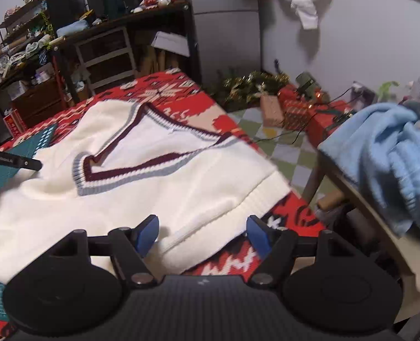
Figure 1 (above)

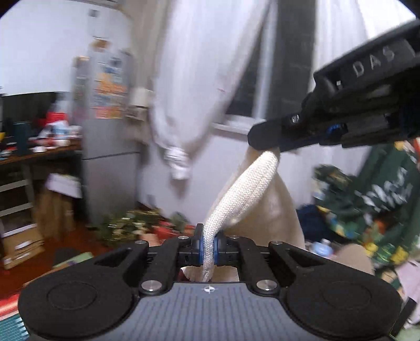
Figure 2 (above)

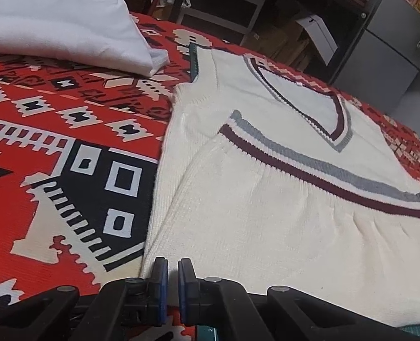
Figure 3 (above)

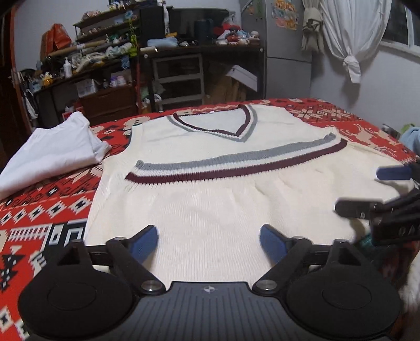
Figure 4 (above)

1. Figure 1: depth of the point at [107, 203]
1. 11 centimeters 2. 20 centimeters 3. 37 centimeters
2.
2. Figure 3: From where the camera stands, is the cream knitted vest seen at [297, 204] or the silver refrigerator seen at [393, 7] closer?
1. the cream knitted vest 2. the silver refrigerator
1.
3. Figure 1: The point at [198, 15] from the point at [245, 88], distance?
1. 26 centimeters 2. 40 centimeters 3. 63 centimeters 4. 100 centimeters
3.
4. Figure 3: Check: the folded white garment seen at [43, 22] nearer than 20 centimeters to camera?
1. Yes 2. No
2.
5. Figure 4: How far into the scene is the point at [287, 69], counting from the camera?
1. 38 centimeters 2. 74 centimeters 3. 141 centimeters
3.
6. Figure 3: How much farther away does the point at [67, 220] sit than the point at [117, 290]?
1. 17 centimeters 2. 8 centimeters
2.
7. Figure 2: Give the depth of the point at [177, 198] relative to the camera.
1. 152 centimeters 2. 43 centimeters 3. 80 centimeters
1.
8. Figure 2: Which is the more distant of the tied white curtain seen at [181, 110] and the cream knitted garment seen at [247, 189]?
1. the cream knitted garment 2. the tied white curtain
2.
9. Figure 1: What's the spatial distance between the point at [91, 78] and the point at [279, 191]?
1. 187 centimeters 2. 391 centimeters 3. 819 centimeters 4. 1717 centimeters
1.
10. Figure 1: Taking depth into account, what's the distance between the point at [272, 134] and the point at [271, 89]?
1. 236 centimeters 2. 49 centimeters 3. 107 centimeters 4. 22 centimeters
2.
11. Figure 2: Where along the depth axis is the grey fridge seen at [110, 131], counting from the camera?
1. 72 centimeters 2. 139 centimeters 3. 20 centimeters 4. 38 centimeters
2.
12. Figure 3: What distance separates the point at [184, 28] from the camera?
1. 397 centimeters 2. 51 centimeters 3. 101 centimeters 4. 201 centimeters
2.
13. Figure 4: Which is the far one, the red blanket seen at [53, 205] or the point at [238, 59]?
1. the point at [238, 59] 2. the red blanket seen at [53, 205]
1.
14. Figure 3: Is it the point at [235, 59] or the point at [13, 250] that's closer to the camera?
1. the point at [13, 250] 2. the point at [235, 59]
1.
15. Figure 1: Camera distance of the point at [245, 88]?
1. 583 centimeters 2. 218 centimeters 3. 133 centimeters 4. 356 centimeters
3.
